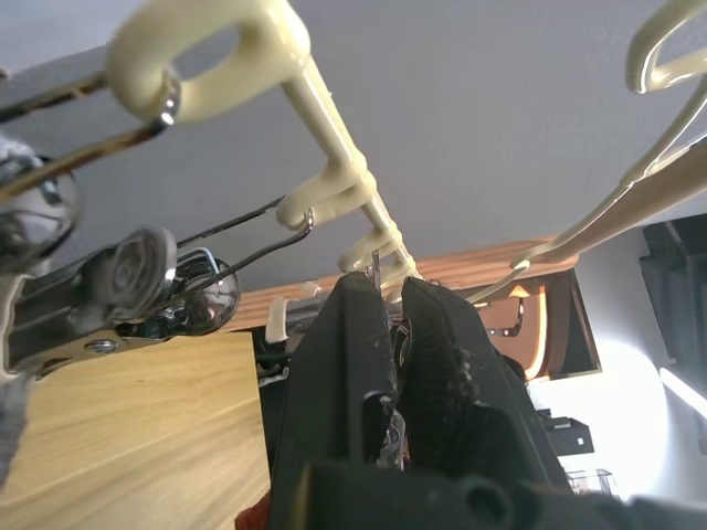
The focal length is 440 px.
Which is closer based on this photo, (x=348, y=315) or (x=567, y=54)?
(x=348, y=315)

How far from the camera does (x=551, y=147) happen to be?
412 millimetres

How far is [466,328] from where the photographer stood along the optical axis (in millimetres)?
75

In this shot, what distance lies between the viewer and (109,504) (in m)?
0.312

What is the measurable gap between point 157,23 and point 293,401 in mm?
59

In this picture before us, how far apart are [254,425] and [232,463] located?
0.258ft

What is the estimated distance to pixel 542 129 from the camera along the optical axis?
39.3cm

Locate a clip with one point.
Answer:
(377, 266)

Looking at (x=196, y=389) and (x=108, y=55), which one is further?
(x=196, y=389)

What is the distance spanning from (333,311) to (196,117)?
0.043 meters

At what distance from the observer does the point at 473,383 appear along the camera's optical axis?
64 millimetres

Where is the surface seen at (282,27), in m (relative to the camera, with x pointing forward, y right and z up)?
(0.070, -0.011, 0.038)

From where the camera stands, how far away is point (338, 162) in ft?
0.331

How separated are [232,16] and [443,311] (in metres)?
0.058

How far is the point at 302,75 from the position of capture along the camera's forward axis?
78 millimetres

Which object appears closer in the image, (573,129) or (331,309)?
(331,309)

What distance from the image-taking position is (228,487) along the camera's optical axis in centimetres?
44.9

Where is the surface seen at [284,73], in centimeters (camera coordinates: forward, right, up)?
(7.6, -1.2, 3.3)
